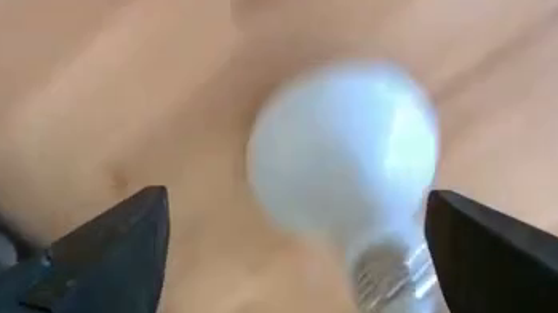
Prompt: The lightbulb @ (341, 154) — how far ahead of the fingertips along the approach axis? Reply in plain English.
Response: The along-axis distance from the fingertips to the lightbulb @ (341, 154) works out to 131 millimetres.

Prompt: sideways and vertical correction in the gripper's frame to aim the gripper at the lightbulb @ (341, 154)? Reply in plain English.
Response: The sideways and vertical offset from the gripper's axis to the lightbulb @ (341, 154) is 40 millimetres right and 44 millimetres down.

